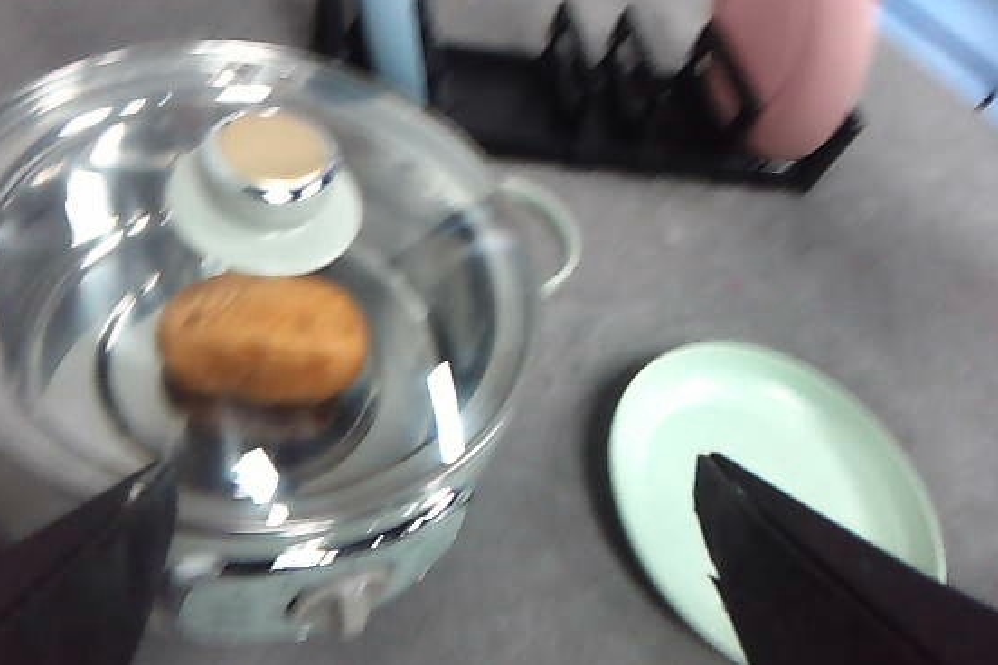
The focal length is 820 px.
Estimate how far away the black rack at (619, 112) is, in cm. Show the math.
Real size ≈ 10.3 cm
Opposite edges: (625, 168), (642, 34)
Size in pixels = √((642 − 625)² + (168 − 34)²) = 135 px
Distance from the camera = focal length × real size ÷ size in pixels = 820 × 10.3 ÷ 135 = 62.6 cm
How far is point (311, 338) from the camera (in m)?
0.36
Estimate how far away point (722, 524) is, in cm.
11.6
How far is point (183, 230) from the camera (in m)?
0.29
